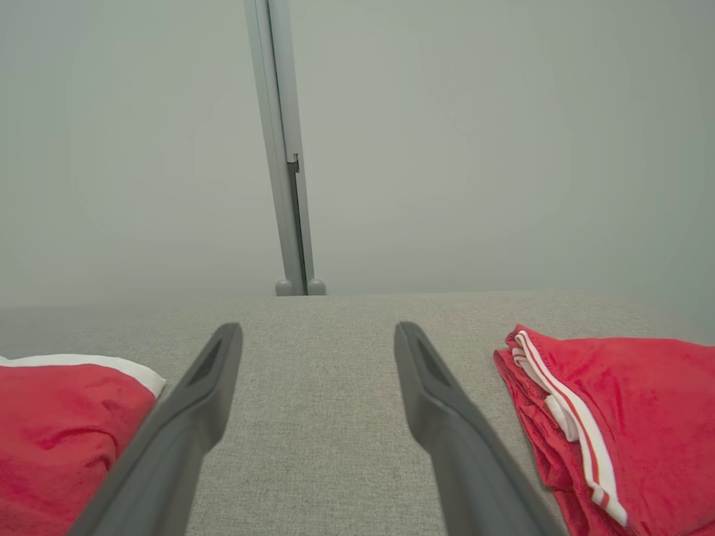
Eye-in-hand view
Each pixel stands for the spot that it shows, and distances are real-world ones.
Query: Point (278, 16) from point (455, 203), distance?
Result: about 45.1 centimeters
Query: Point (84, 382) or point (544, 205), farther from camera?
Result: point (544, 205)
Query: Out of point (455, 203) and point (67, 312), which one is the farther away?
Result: point (455, 203)
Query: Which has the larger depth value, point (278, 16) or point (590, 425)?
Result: point (278, 16)
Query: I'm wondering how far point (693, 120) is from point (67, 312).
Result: about 104.9 centimeters
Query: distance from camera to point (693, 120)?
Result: about 70.3 centimeters
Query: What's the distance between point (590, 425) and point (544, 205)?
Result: about 59.2 centimeters
